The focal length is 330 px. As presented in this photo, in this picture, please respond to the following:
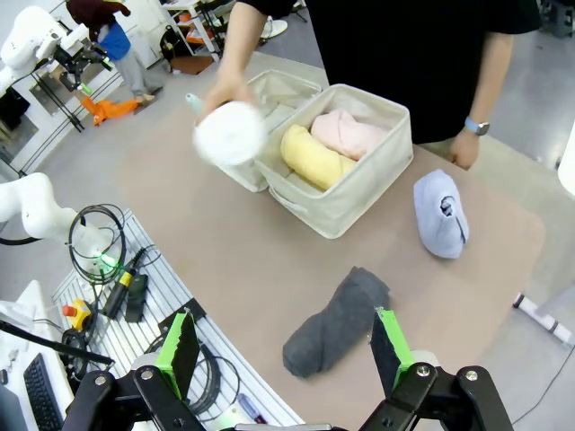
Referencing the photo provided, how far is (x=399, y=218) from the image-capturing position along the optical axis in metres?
0.634

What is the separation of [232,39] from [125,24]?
141.35 inches

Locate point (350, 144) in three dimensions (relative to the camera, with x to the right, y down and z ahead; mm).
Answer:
(131, -166, 671)

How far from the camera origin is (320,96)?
70.7 cm

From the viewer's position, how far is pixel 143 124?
9.305ft

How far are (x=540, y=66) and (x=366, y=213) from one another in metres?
2.618

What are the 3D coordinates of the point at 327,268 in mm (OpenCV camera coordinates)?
(75, 88, 625)

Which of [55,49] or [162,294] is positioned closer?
[55,49]

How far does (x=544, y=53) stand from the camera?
196.8 centimetres

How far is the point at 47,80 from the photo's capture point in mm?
2956

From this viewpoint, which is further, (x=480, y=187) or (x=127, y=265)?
(x=127, y=265)

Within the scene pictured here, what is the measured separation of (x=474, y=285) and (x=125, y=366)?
898mm

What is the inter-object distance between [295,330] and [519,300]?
4.098 feet

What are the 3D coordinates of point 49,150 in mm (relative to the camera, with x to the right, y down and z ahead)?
(-3124, -944, 3405)

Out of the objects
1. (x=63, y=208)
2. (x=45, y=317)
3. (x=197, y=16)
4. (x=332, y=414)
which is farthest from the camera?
(x=197, y=16)

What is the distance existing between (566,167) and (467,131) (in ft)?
0.911

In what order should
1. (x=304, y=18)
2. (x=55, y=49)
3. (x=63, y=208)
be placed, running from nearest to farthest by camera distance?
(x=55, y=49) → (x=63, y=208) → (x=304, y=18)

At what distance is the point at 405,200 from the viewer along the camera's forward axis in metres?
0.651

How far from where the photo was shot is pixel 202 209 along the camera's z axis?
0.804m

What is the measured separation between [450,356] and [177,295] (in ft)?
2.313

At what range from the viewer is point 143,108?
3.024m

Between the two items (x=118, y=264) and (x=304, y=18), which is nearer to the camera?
(x=118, y=264)

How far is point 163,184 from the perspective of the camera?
0.903m
